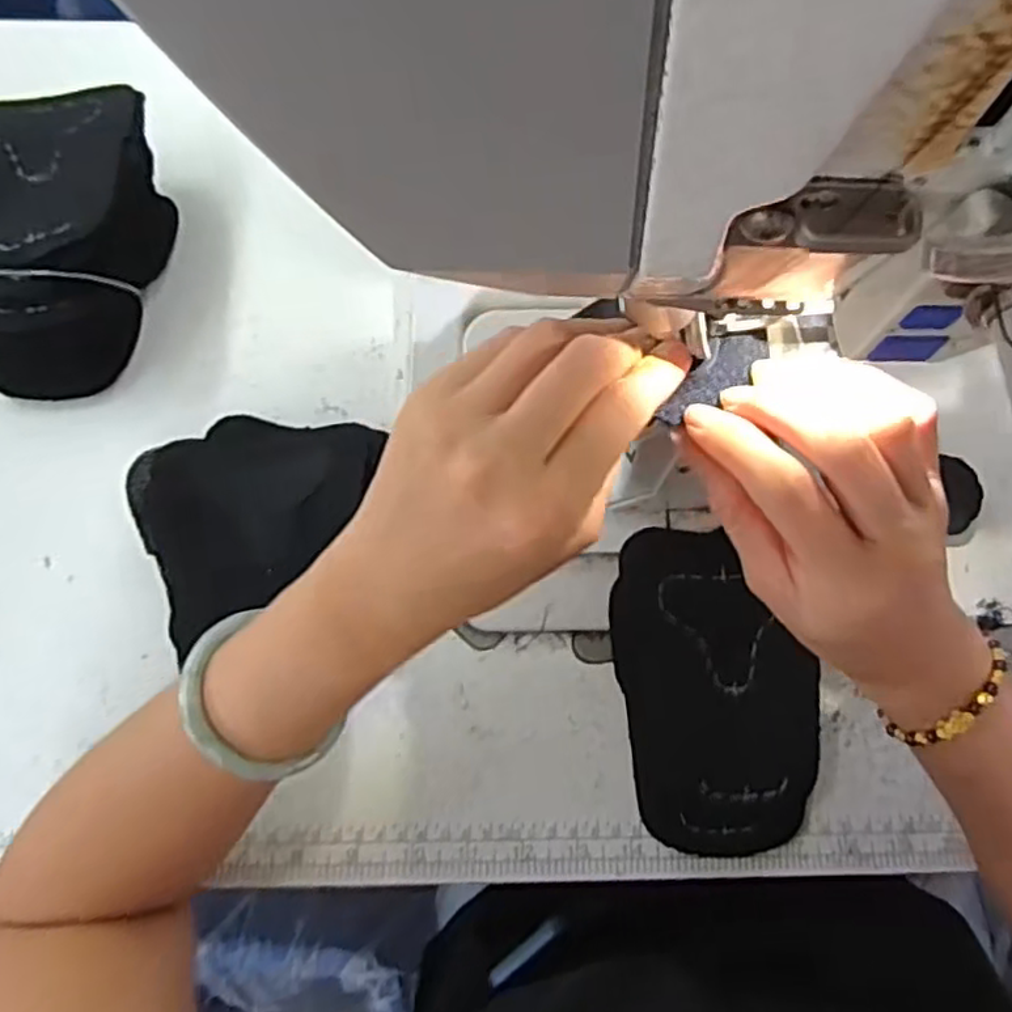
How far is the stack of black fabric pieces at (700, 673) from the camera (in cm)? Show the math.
Edge pixels: (694, 531), (748, 857)
Physical size ≈ 16.5 cm
Apparent size = √((748 - 694)² + (857 - 531)²) = 330 px
Focal length ≈ 810 px
Distance = focal length · physical size / apparent size = 810 · 16.5 / 330 = 40.5 cm
